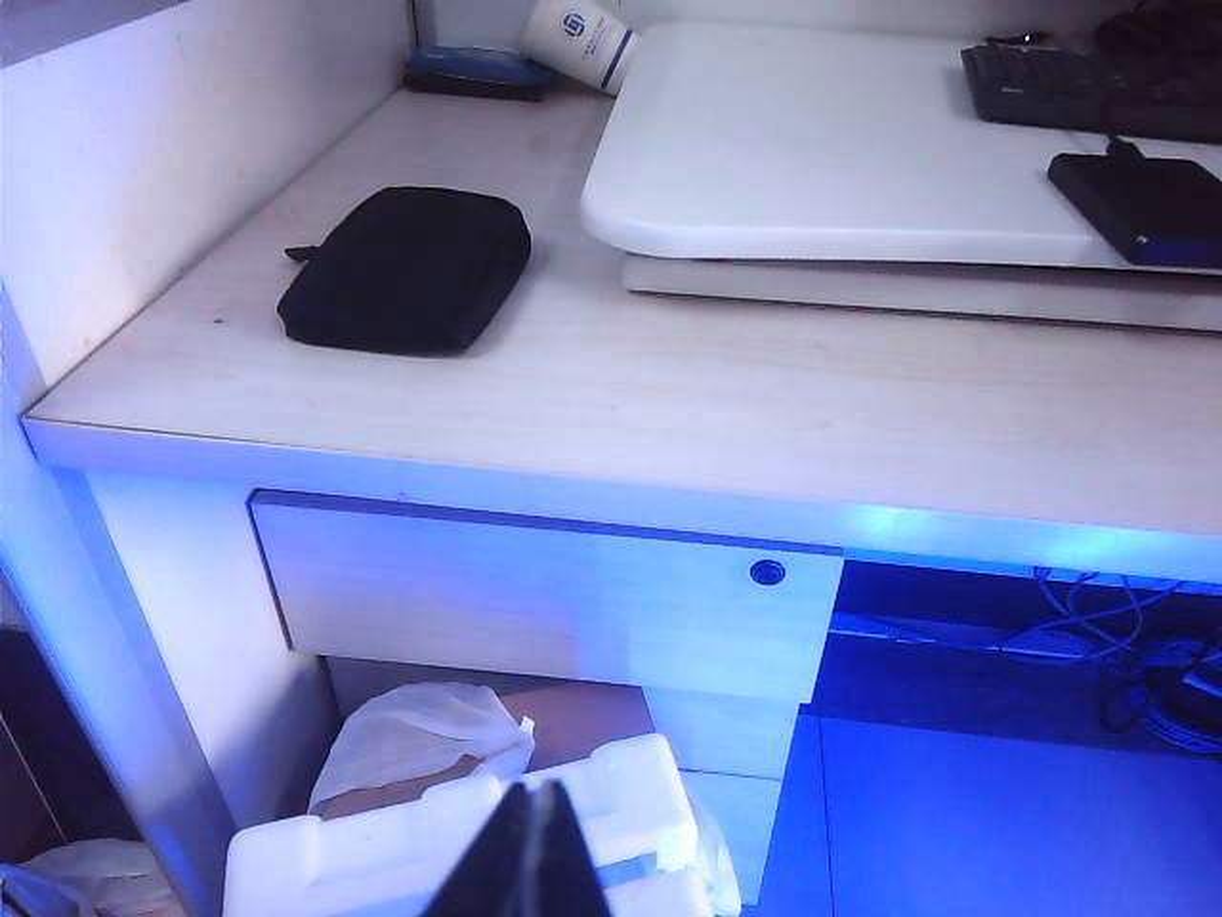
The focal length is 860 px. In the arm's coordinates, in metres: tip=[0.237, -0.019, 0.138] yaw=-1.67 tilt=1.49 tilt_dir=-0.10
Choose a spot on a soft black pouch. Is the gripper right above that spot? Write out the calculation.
Soft black pouch: pixel (405, 268)
Going straight down, the gripper lands: below the image
Offset right in the image ≈ -0.105 m
Offset up in the image ≈ 0.373 m
Image right, in the arm's axes = (cos(yaw), sin(yaw)) = (cos(-1.67), sin(-1.67)) = (-0.099, -0.995)
Image up, in the arm's axes = (-sin(yaw), cos(yaw)) = (0.995, -0.099)
Move = offset right × image right + offset up × image up = -0.105 × (-0.099, -0.995) + 0.373 × (0.995, -0.099) = (0.382, 0.068) m
Goal = tip + move = (0.237, -0.019) + (0.382, 0.068) = (0.619, 0.049) m
Distance to move = √(0.382² + 0.068²) = 0.388 m
Lined up (within 0.02 m)? 0.388 ≥ 0.02, so no
